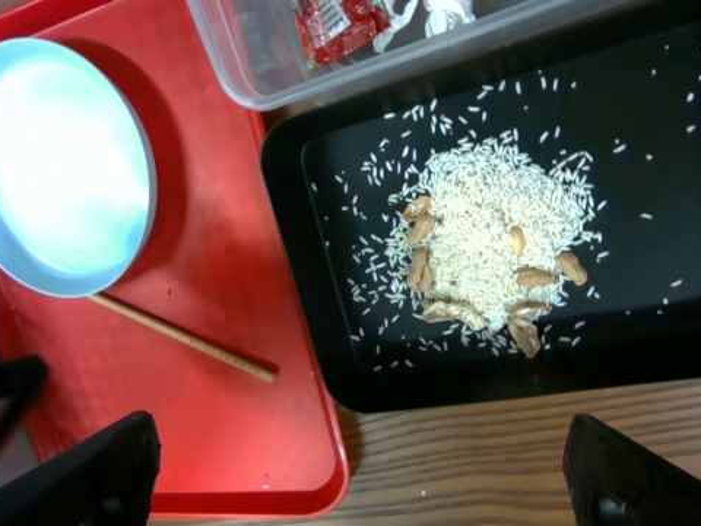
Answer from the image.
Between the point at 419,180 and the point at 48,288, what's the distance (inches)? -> 11.7
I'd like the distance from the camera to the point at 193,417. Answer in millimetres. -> 389
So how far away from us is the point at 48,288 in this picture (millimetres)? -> 373
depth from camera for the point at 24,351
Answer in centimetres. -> 42.5
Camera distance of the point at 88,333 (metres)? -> 0.399
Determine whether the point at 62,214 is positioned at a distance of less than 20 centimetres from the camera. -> nope
